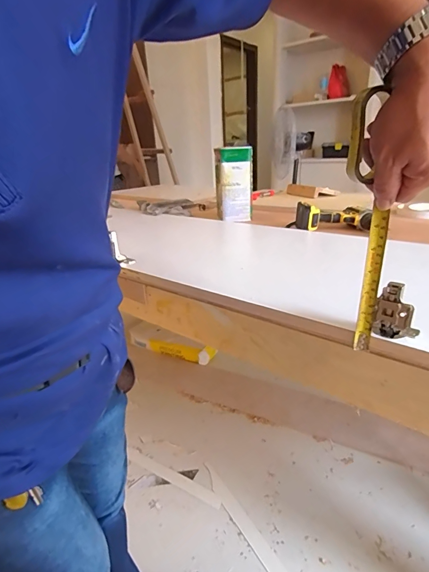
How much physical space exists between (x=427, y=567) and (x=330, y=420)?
0.535 m

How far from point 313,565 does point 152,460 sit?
1.947 feet

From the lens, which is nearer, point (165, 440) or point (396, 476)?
point (396, 476)

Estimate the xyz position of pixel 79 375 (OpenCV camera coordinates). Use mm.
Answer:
(-142, 96, 365)

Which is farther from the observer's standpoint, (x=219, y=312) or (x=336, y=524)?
(x=336, y=524)

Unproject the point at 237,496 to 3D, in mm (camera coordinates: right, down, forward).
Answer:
(73, 667, 1041)

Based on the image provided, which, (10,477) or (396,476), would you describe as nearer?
(10,477)

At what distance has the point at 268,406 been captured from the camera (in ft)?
4.596

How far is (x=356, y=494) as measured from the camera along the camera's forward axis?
1025 millimetres

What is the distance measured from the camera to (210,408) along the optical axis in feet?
4.689

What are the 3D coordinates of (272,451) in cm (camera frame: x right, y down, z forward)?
(21.0, 59.6, 119.5)

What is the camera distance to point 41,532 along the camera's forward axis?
0.397 metres

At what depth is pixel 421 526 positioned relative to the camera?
92.7 centimetres

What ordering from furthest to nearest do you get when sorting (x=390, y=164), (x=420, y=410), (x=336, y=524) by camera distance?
(x=336, y=524) > (x=420, y=410) > (x=390, y=164)

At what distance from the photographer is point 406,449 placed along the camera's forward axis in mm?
1132

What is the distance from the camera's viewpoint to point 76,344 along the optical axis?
0.314 meters

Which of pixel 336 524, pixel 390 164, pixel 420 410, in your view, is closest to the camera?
pixel 390 164

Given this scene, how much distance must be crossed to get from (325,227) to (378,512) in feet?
2.818

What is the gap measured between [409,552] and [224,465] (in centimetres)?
57.5

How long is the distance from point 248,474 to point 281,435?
0.212 meters

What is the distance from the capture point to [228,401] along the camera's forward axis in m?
1.451

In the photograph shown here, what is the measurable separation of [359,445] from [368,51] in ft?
4.057

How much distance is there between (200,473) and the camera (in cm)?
112.6
